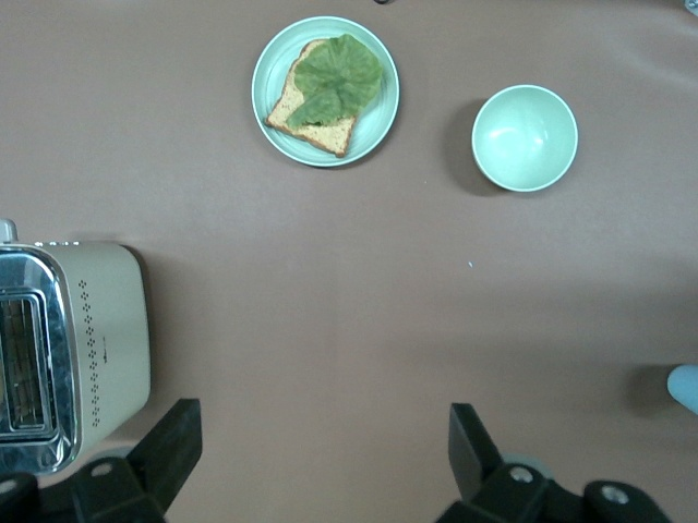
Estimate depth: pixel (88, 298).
around 477 mm
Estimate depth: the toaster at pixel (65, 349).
around 443 mm
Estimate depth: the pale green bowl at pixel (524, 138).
around 579 mm
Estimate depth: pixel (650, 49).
around 580 mm
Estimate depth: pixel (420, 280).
around 607 mm
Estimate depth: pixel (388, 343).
around 613 mm
